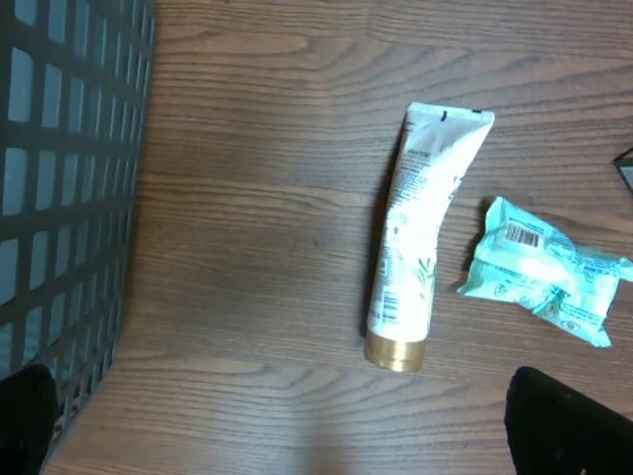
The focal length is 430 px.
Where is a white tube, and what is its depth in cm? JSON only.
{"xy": [445, 136], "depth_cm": 30.9}
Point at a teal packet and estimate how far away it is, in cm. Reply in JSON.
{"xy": [546, 275], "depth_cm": 32.1}
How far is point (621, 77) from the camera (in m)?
0.340
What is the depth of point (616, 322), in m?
0.368
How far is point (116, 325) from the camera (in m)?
0.358
